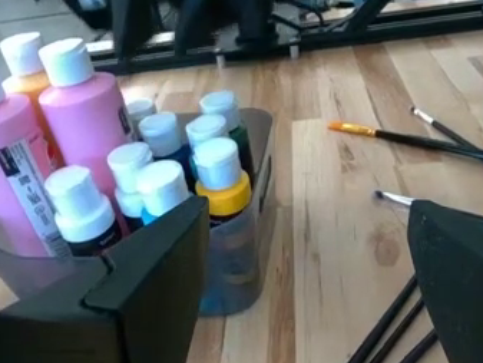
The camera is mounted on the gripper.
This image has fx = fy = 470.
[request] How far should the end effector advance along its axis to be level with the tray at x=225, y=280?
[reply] ~5.3 in
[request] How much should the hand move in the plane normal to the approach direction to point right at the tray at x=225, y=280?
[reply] 1.4 in to the left, 4.4 in down
